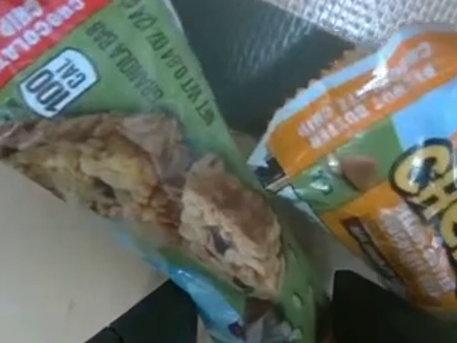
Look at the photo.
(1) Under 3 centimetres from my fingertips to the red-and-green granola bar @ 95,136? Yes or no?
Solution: No
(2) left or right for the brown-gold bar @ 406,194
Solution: right
